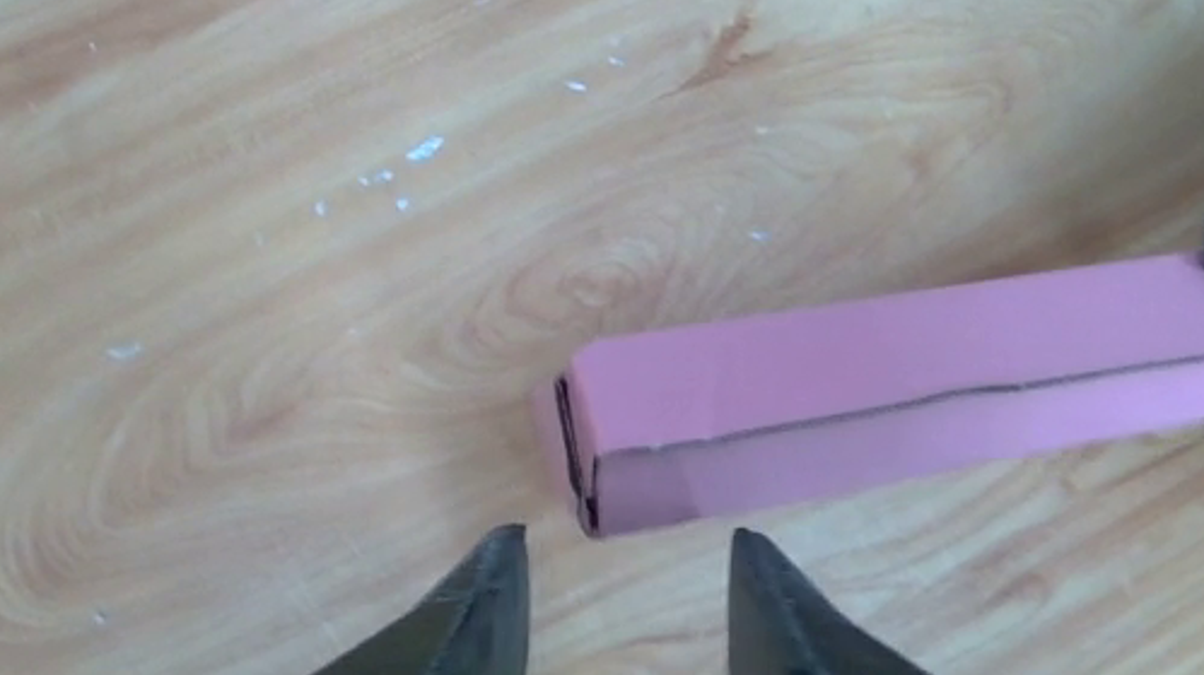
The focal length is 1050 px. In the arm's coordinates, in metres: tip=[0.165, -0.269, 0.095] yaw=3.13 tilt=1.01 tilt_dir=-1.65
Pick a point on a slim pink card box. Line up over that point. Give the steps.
Slim pink card box: at (749, 413)
Where the gripper would land: (624, 551)
Error right in the image ≈ 0.016 m
Error up in the image ≈ 0.018 m
Image right, in the arm's axes = (cos(yaw), sin(yaw)) = (cos(3.13), sin(3.13)) = (-1.000, 0.012)
Image up, in the arm's axes = (-sin(yaw), cos(yaw)) = (-0.012, -1.000)
Move = error right · image right + error up · image up = 0.016 · (-1.000, 0.012) + 0.018 · (-0.012, -1.000) = (-0.016, -0.018) m
Goal = tip + move = (0.165, -0.269) + (-0.016, -0.018) = (0.149, -0.287) m
Length of the move = √((-0.016)² + (-0.018)²) = 0.024 m
Lined up before moving (within 0.02 m)? 0.024 ≥ 0.02, so no
